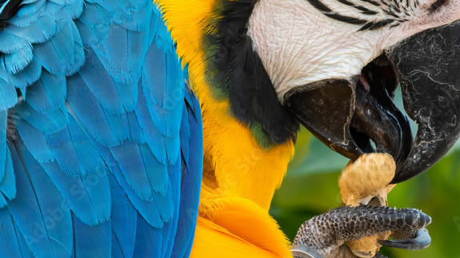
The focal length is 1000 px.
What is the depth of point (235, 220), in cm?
38.1
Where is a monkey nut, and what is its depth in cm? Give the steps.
Pixel: (367, 192)
Opposite edges: (363, 257), (370, 153)
Span in the image = √((370 − 363)² + (257 − 153)²) = 104 px
Actual span ≈ 4.0 cm
Depth = focal length × actual span ÷ span in the image = 1000 × 4.0 ÷ 104 = 38.5 cm
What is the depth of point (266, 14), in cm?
39.4
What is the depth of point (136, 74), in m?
0.38
